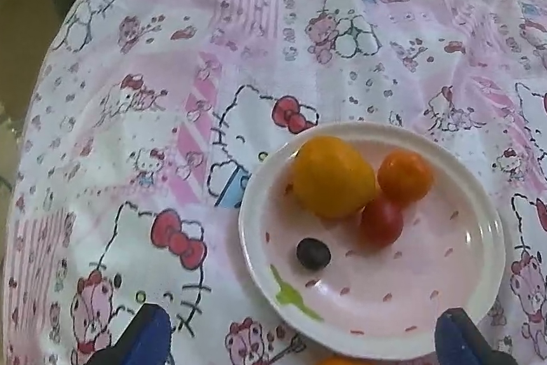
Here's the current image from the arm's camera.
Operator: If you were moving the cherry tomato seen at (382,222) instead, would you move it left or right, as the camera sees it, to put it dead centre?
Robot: Left.
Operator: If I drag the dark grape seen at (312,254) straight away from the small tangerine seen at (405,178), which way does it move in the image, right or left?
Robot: Left.
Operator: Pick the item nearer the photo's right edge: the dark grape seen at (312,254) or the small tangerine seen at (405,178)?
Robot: The small tangerine.
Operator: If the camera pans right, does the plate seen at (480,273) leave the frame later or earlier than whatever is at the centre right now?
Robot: Later.
